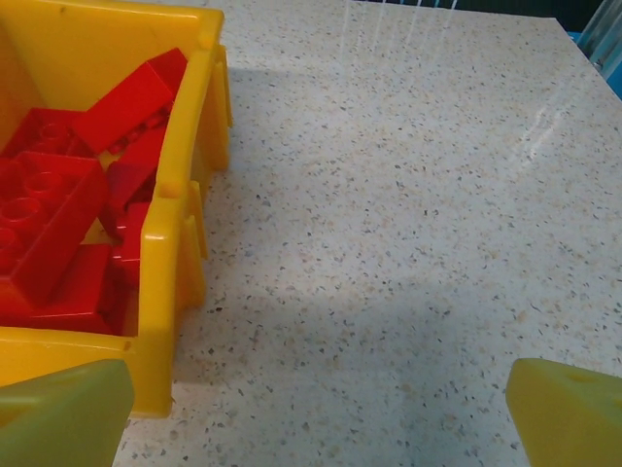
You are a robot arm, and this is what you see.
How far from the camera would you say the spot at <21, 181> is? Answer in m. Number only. 0.148
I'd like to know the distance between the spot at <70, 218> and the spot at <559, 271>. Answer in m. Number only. 0.242
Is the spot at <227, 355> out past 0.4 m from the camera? No
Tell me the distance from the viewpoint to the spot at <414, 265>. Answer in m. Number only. 0.205
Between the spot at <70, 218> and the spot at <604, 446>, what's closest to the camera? spot at <604, 446>
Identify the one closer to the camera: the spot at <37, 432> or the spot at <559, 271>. spot at <37, 432>
